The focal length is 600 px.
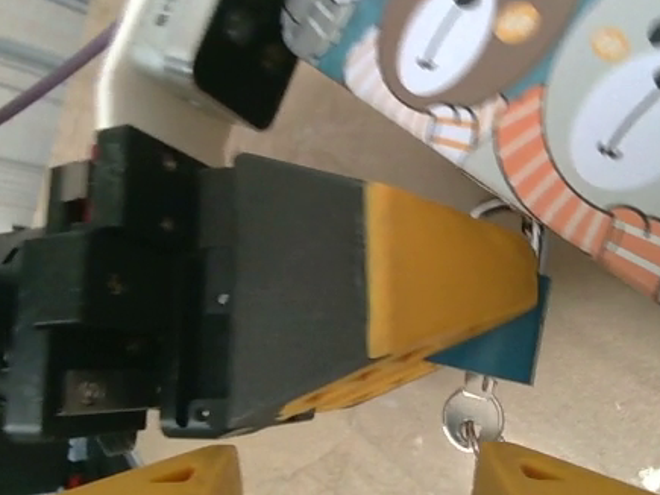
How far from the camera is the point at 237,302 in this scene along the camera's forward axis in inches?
5.06

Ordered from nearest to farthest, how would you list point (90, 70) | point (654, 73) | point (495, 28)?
1. point (654, 73)
2. point (495, 28)
3. point (90, 70)

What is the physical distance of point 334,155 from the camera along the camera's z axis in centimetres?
26.7

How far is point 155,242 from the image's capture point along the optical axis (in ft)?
0.444

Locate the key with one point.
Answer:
(469, 421)

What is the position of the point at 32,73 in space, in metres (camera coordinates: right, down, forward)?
(-0.300, -0.175, 0.615)

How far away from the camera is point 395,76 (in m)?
0.128

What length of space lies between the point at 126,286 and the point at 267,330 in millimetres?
33

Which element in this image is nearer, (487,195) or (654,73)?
(654,73)

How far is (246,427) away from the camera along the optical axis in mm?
133

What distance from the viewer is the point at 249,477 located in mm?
282

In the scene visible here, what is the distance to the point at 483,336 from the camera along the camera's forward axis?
129 millimetres

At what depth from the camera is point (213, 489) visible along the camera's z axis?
8.0 cm

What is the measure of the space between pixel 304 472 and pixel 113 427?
13.6 centimetres

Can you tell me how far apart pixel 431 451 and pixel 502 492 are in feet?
0.442

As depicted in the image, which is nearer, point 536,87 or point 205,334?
point 536,87

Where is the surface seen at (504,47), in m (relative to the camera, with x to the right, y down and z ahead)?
(0.033, -0.038, 0.111)

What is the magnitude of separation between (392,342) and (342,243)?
0.022 meters
